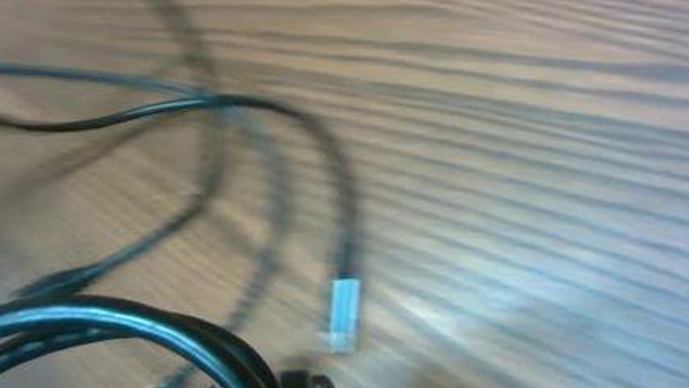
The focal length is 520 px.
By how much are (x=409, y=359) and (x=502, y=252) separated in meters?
0.052

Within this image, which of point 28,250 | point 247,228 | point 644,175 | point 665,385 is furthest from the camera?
point 28,250

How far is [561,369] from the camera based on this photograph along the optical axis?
17.6 centimetres

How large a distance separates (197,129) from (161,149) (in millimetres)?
22

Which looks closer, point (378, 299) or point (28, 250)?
point (378, 299)

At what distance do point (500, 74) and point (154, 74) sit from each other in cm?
17.6

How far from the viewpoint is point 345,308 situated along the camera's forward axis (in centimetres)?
20.3

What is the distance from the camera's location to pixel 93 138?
27.3 centimetres

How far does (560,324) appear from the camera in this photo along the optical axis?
18.1 cm

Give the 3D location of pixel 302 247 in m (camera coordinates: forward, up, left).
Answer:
(0.217, -0.022, 0.018)

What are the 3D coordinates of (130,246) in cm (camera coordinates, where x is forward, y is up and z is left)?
(24.3, -2.5, 10.4)

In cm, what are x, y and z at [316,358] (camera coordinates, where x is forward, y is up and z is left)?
(20.0, -6.4, 1.1)

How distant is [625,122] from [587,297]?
6.5 centimetres

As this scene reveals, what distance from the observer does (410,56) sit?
9.12 inches

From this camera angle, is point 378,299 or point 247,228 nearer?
point 378,299

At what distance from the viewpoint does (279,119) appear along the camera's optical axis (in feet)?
0.792

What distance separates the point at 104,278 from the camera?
9.49 inches

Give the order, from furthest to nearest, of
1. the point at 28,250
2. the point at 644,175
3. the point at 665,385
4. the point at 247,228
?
the point at 28,250
the point at 247,228
the point at 644,175
the point at 665,385

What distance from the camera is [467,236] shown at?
19.9 cm

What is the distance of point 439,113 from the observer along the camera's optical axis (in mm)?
219

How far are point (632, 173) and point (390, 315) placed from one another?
0.099 meters

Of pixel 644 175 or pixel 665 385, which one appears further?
pixel 644 175

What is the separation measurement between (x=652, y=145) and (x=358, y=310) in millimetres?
120
